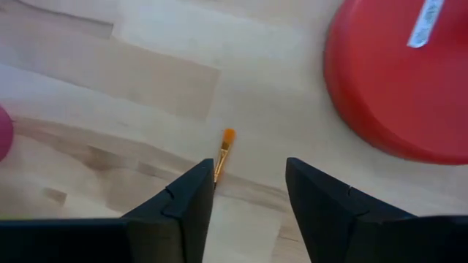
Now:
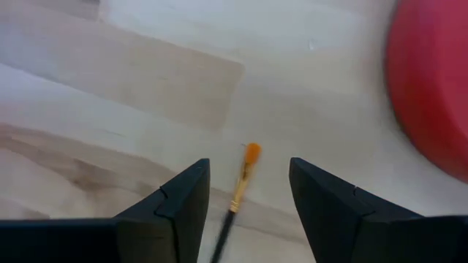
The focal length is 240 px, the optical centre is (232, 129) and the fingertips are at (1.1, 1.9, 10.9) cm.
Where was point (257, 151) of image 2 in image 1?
[232, 134]
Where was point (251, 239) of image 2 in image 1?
[229, 205]
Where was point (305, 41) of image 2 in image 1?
[265, 52]
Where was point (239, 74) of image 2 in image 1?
[217, 77]
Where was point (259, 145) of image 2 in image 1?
[234, 130]
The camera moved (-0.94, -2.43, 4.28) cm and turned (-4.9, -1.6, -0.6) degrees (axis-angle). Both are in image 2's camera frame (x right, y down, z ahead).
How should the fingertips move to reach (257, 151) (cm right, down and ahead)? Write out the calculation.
Match in image 1: (232, 134)
Lens distortion: small
With the camera's turn undone = (232, 134) rotated by (4.9, 1.6, 0.6) degrees = (239, 113)
Parallax in y = 113 − 151 = -38 px
Pixels from centre = 113 − 129 = -16 px
Depth = (focal length × move down − pixels from centre × move ahead) / parallax = (240 × (-2.43) − (-16) × 4.28) / (-38) = (-583.2 − (-68.48)) / (-38) = -514.72 / (-38) = 13.5 cm
Right of the camera = (x − centre x) × depth / focal length = (257 − 232) × 13.5 / 240 = 1.4 cm
Down from the camera = (y − centre y) × depth / focal length = (151 − 129) × 13.5 / 240 = 1.2 cm
From the fingertips = (right, down, depth) − fingertips = (1.4, 1.2, 13.5) − (1.1, 1.9, 10.9) = (0.3, -0.7, 2.6) cm
Between the fingers? no
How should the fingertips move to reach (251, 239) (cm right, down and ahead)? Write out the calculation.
Match in image 1: (229, 205)
Lens distortion: small
With the camera's turn undone = (229, 205) rotated by (4.9, 1.6, 0.6) degrees = (235, 183)
Parallax in y = 183 − 239 = -56 px
Pixels from centre = 183 − 129 = 54 px
Depth = (focal length × move down − pixels from centre × move ahead) / parallax = (240 × (-2.43) − 54 × 4.28) / (-56) = (-583.2 − 231.12) / (-56) = -814.32 / (-56) = 14.5 cm
Right of the camera = (x − centre x) × depth / focal length = (251 − 232) × 14.5 / 240 = 1.1 cm
Down from the camera = (y − centre y) × depth / focal length = (239 − 129) × 14.5 / 240 = 6.6 cm
From the fingertips = (right, down, depth) − fingertips = (1.1, 6.6, 14.5) − (1.1, 1.9, 10.9) = (0.0, 4.7, 3.6) cm
Between the fingers? no
